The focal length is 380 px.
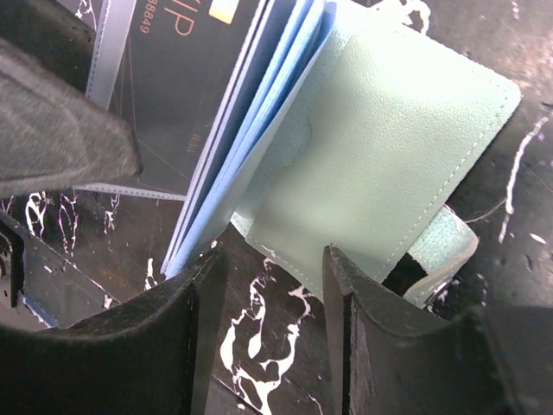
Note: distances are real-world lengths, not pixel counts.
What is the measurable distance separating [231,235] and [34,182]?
10.1 centimetres

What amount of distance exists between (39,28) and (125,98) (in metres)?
0.04

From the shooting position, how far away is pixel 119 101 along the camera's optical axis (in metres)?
0.14

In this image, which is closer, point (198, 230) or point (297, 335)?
point (198, 230)

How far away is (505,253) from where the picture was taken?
0.389ft

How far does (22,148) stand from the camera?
0.289 ft

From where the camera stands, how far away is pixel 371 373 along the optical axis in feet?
0.22

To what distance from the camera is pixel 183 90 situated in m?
0.14

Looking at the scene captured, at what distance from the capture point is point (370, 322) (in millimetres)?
70

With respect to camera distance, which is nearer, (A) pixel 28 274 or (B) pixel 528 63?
(B) pixel 528 63

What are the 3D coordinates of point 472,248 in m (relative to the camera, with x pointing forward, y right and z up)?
(0.122, 0.066, -0.014)

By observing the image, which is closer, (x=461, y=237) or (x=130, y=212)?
(x=461, y=237)

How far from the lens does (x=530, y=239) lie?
11.4cm

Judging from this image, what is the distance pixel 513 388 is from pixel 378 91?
0.377 feet

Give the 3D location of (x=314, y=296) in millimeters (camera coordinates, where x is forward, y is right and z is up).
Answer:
(163, 17, -39)

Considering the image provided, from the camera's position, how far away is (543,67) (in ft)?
0.35

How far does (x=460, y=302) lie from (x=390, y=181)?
49mm

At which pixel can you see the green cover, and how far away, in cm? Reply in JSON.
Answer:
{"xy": [384, 156], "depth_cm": 13.2}
